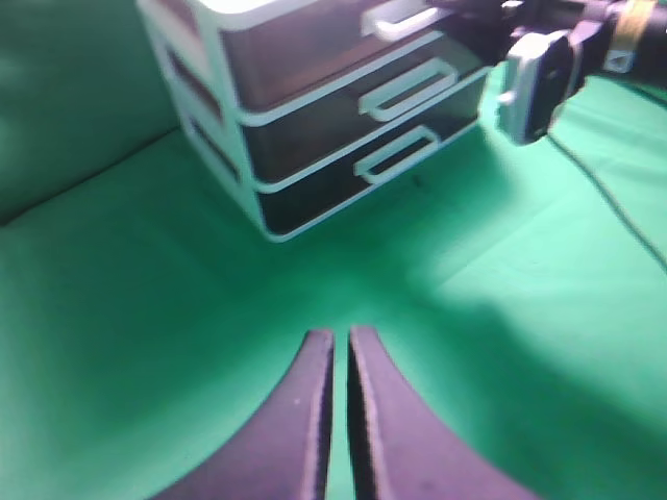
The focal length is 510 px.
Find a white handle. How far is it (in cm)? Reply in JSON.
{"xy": [420, 132], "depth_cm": 58.6}
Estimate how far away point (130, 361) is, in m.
0.51
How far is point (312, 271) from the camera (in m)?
0.56
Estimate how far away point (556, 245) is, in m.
0.57
